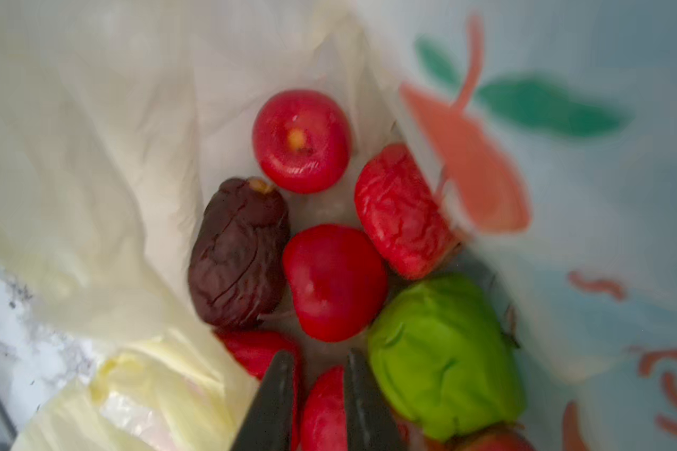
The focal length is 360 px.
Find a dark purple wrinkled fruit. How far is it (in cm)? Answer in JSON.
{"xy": [236, 271], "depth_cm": 19.4}
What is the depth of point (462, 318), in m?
0.164
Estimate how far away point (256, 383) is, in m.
0.189
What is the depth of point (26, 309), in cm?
28.1
